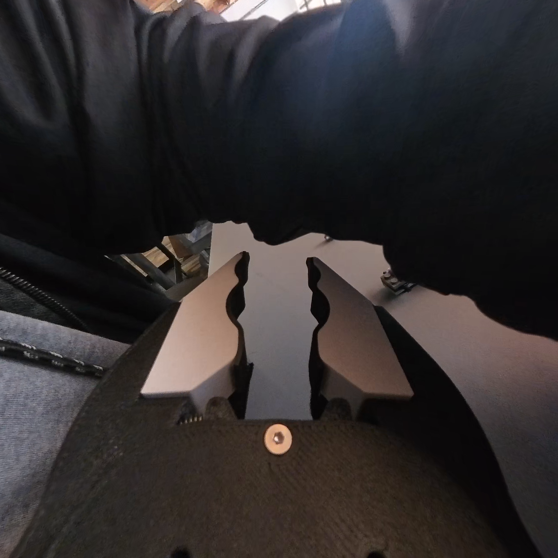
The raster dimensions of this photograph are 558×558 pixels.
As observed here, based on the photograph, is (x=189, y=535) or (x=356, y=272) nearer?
(x=189, y=535)

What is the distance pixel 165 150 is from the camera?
156 mm

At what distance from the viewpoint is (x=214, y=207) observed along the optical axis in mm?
163

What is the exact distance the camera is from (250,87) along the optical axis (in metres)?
0.111

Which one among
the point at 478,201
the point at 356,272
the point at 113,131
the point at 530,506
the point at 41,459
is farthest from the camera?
the point at 356,272

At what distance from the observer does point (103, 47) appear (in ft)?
0.442

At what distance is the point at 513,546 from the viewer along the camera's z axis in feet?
0.135

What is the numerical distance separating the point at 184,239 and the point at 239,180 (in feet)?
7.078

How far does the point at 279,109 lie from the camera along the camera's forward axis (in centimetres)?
10.2

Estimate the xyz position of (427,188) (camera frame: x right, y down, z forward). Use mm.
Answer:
(43, -26, 68)

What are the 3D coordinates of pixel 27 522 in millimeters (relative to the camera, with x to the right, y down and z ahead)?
(-108, 105, 101)

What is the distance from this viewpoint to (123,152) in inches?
5.99

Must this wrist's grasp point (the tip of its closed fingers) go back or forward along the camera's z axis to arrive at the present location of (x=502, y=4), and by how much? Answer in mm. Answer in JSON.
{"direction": "back", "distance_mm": 104}

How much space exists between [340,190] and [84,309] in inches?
8.14

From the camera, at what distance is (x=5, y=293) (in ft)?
0.467

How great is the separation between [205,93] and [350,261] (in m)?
0.180

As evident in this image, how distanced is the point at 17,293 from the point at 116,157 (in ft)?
0.349

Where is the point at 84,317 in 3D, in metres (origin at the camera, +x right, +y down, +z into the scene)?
(-0.152, 0.030, 0.183)

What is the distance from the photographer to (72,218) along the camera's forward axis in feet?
0.575

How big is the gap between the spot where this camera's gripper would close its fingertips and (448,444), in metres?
0.119

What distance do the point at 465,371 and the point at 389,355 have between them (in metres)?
0.095

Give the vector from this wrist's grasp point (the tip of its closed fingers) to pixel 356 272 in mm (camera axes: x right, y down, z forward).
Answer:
(76, 9, 72)

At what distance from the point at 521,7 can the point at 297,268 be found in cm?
23.4

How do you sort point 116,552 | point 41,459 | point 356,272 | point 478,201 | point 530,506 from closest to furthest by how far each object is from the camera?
point 116,552, point 478,201, point 530,506, point 41,459, point 356,272

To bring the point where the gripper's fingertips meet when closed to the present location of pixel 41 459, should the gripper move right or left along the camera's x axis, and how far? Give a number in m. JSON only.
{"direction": "left", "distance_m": 0.121}

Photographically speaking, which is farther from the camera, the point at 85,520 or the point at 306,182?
the point at 306,182

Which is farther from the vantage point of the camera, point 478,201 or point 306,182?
point 306,182
